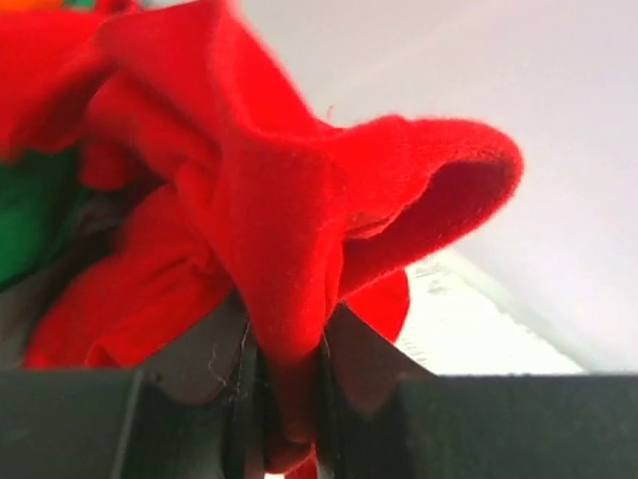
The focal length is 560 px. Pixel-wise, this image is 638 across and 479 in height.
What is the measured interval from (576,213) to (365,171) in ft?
1.609

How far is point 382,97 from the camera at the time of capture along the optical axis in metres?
0.478

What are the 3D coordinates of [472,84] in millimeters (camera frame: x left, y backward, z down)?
(-120, -435, -121)

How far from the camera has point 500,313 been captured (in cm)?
72.8

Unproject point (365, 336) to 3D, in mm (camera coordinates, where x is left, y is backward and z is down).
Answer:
(-8, -96, 16)

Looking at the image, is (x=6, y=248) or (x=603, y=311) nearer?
(x=6, y=248)

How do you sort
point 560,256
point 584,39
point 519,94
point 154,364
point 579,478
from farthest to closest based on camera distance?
point 560,256
point 519,94
point 584,39
point 154,364
point 579,478

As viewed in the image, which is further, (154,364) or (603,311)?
(603,311)

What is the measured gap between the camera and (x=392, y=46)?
1.397 ft

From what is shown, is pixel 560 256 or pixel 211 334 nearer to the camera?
pixel 211 334

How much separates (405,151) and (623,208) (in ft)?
1.552

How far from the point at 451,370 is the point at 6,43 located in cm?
56.6

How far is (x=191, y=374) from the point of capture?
3.03 inches

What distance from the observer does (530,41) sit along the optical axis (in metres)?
0.385

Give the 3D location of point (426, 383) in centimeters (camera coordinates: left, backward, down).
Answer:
(-0.7, -3.5, 0.9)

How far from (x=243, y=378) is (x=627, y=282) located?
2.040 ft

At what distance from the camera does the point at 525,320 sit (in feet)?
2.454

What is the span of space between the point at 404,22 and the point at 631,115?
0.180 metres

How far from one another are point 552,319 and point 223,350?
0.730m

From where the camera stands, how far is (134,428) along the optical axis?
0.037 meters

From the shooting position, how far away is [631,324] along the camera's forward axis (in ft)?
2.232

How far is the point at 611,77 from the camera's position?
389 mm

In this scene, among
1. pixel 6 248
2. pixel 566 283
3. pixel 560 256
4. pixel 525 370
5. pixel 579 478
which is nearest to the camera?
pixel 579 478
